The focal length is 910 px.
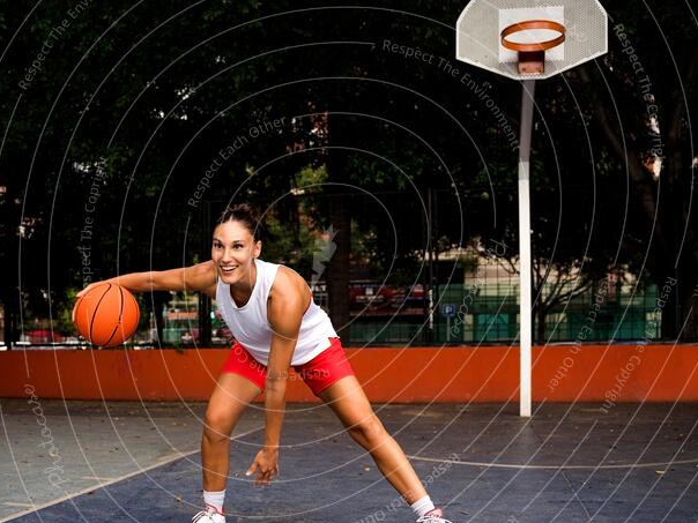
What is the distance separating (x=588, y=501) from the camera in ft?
19.4

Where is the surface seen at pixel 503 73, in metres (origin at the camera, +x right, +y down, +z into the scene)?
(1.67, -2.05, 9.98)

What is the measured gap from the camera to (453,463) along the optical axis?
7.47 metres

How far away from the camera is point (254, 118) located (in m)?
13.0

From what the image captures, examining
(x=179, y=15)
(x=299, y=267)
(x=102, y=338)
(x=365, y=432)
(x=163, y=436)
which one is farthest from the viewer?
(x=299, y=267)

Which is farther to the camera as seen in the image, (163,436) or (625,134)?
(625,134)

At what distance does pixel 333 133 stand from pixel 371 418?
916 cm

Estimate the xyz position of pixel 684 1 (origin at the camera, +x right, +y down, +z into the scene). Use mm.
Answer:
(4677, -3621, 12911)

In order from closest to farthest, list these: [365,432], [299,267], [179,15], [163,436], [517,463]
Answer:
[365,432] < [517,463] < [163,436] < [179,15] < [299,267]

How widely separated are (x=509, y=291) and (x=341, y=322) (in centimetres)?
240

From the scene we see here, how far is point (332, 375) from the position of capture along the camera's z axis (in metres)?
4.88

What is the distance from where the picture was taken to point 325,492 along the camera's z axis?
631cm

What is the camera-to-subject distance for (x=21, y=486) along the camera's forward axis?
21.4 ft

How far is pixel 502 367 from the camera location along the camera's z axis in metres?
12.0

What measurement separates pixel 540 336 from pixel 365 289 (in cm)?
272

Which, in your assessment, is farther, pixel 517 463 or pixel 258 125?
pixel 258 125

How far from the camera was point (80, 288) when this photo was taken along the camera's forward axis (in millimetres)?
15799

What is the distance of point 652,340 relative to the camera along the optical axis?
12222mm

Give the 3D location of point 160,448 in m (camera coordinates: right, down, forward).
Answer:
(-1.78, 1.77, 8.45)

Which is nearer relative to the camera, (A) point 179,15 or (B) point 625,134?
(A) point 179,15

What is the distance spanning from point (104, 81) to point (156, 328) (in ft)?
12.1

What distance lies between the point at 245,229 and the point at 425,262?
7.94 meters

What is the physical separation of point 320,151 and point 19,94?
439cm
